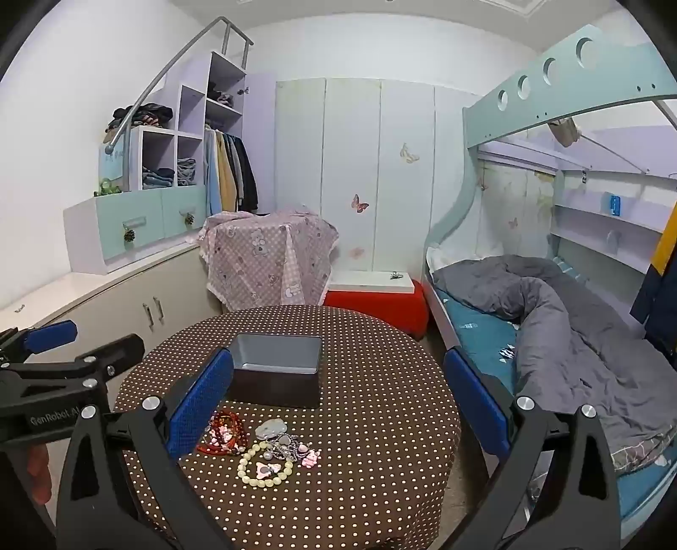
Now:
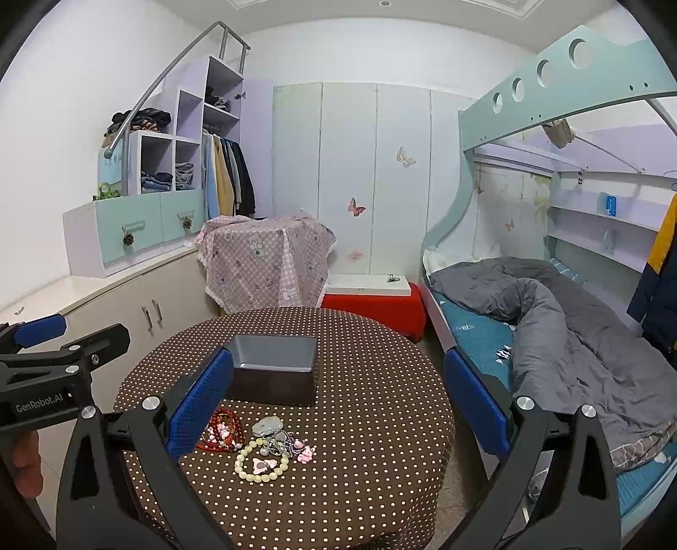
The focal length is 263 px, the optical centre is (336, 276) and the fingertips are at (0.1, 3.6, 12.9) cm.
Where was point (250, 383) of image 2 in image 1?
[251, 383]
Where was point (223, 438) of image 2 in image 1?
[226, 441]
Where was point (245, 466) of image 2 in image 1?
[248, 470]
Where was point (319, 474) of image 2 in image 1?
[324, 479]
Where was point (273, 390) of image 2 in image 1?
[274, 390]
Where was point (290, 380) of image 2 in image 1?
[294, 382]
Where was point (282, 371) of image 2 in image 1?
[286, 373]
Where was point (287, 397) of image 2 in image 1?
[291, 398]
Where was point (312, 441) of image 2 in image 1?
[317, 445]
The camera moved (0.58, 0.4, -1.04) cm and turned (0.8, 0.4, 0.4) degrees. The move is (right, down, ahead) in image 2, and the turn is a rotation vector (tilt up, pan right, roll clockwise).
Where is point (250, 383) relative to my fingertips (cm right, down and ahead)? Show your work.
In image 1: (251, 383)
Lens distortion: too large to triangulate
Estimated depth: about 32.8 cm
Right of the camera: about -12.0 cm
Down from the camera: about 14.8 cm
From the fingertips = (right, down, depth) - fingertips = (-12.0, 14.8, 32.8) - (0.1, 3.6, 12.9) = (-12.1, 11.2, 19.9) cm
Between the fingers? no
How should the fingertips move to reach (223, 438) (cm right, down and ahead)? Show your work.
In image 1: (226, 441)
Lens distortion: too large to triangulate
Estimated depth: about 26.2 cm
Right of the camera: about -14.3 cm
Down from the camera: about 20.5 cm
From the fingertips = (right, down, depth) - fingertips = (-14.3, 20.5, 26.2) - (0.1, 3.6, 12.9) = (-14.4, 16.9, 13.3) cm
Between the fingers? no
